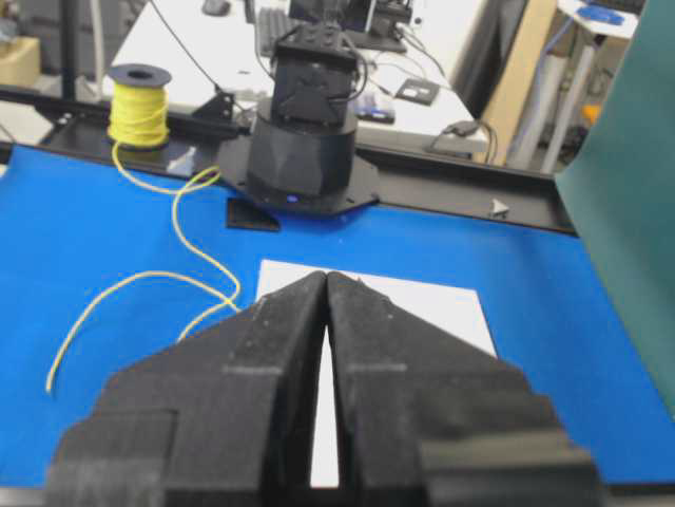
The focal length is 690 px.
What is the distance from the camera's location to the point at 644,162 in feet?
2.036

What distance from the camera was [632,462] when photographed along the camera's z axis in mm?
517

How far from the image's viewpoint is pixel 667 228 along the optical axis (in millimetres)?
581

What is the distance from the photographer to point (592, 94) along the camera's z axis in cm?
307.1

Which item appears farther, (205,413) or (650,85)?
(650,85)

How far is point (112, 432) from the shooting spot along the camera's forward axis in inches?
2.81

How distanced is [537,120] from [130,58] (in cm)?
185.7

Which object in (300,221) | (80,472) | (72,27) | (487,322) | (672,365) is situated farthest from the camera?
(72,27)

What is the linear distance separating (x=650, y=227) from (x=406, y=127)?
0.549 metres

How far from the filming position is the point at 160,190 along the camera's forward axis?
0.748 m

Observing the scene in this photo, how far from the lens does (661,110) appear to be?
59.8 centimetres

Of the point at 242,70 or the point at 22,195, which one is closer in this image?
the point at 22,195

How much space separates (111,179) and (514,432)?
2.420 feet

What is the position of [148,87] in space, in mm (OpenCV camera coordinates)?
(-214, -203, 792)

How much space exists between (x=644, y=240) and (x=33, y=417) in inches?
20.45

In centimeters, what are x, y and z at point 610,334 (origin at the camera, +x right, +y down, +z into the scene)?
(26.7, 6.9, 66.1)

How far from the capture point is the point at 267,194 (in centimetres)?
72.6

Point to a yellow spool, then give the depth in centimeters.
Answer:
(140, 104), 80.2 centimeters
